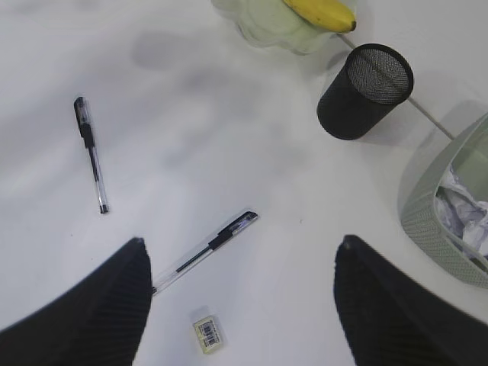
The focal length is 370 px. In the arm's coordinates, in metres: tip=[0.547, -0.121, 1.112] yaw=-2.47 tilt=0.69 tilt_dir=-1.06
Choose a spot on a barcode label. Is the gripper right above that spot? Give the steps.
Barcode label: at (207, 334)
Spot straight below the gripper: (199, 260)
Error right in the image: about 0.009 m
Error up in the image: about -0.076 m
Image right, in the arm's axes = (cos(yaw), sin(yaw)) = (cos(-2.47), sin(-2.47)) = (-0.783, -0.622)
Image up, in the arm's axes = (-sin(yaw), cos(yaw)) = (0.622, -0.783)
Move = error right * image right + error up * image up = 0.009 * (-0.783, -0.622) + (-0.076) * (0.622, -0.783) = (-0.054, 0.054) m
Target = tip + move = (0.547, -0.121) + (-0.054, 0.054) = (0.493, -0.067) m
Length of the move = sqrt((-0.054)^2 + 0.054^2) = 0.076 m
Lined up (within 0.02 m)? 0.076 >= 0.02, so no
